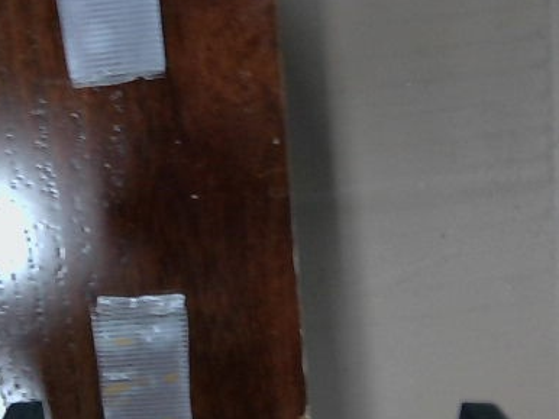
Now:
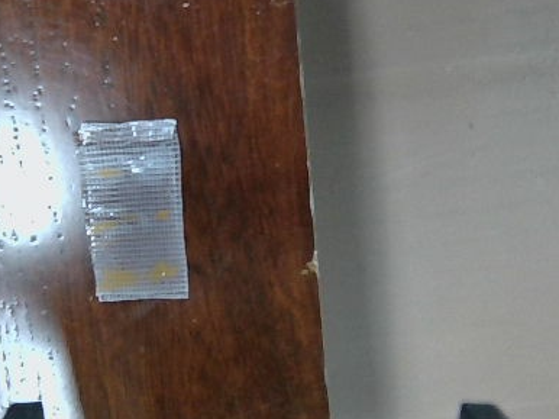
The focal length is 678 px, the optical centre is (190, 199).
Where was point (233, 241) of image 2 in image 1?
[234, 399]
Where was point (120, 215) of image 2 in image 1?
[132, 377]
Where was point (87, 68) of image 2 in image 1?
[105, 250]
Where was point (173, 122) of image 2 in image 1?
[181, 296]
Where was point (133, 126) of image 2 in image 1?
[146, 300]
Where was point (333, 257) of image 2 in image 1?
[316, 358]
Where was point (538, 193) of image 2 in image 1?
[505, 298]
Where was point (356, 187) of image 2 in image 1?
[338, 293]
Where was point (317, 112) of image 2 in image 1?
[301, 224]
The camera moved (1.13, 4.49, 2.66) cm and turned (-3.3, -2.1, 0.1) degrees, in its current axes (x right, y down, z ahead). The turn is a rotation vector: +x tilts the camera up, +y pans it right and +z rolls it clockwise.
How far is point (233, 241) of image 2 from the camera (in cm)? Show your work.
Match in image 1: (234, 399)
Lens distortion: small
Corrected for the turn = (234, 399) rotated by (3.3, 2.1, -0.1) degrees = (258, 358)
Parallax in y = 358 - 241 = 117 px
Pixels from centre = 358 - 199 = 159 px
Depth = (focal length · move down - pixels from centre · move ahead) / parallax = (678 · 4.49 - 159 · 2.66) / 117 = (3044.22 - 422.94) / 117 = 2621.28 / 117 = 22.4 cm
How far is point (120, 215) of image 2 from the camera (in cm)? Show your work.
Match in image 1: (132, 377)
Lens distortion: small
Corrected for the turn = (132, 377) rotated by (3.3, 2.1, -0.1) degrees = (158, 336)
Parallax in y = 336 - 215 = 121 px
Pixels from centre = 336 - 199 = 137 px
Depth = (focal length · move down - pixels from centre · move ahead) / parallax = (678 · 4.49 - 137 · 2.66) / 121 = (3044.22 - 364.42) / 121 = 2679.8 / 121 = 22.1 cm
